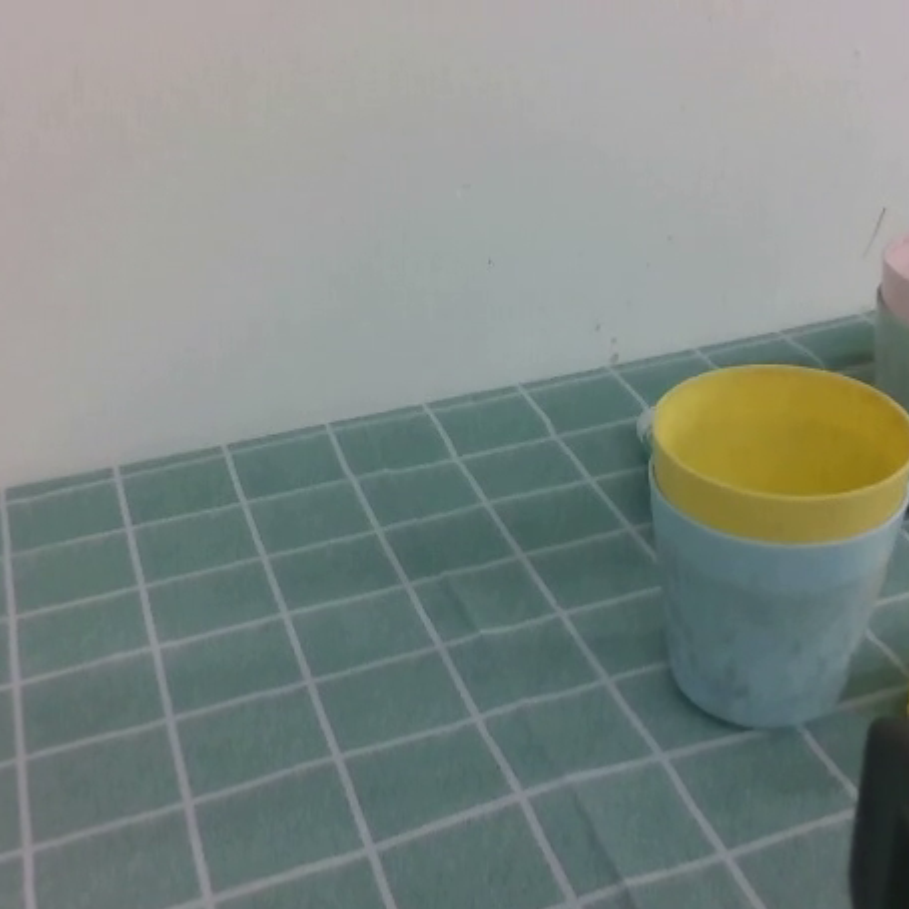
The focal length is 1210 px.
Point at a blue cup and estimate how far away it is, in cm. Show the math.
Location: (763, 619)
Edges: (665, 593), (870, 614)
Size in pixels = √((870 − 665)² + (614 − 593)²) = 206 px
Actual size ≈ 6.4 cm
Depth = focal length × actual size / size in pixels = 1210 × 6.4 / 206 = 37.6 cm
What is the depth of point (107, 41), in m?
0.478
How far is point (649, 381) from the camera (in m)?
0.637
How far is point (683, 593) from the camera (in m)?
0.389
